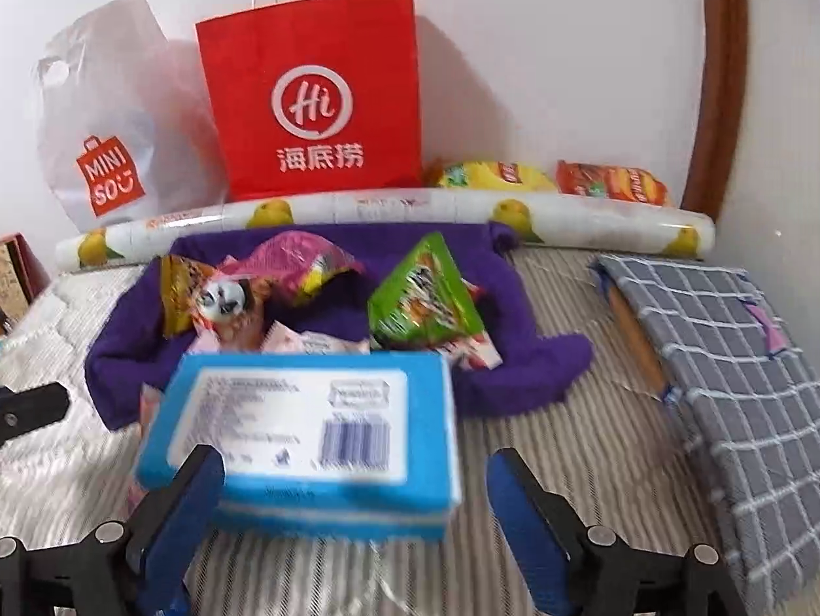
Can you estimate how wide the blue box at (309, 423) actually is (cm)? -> Around 9.5 cm across.
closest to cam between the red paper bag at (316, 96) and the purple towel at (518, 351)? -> That's the purple towel.
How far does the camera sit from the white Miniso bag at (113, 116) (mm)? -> It's 338 mm away.
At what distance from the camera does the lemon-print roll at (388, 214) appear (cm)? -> About 38.7 cm from the camera.
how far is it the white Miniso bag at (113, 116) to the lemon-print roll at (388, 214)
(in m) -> About 0.333 m apart.
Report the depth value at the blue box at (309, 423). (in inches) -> 7.3 in or so.
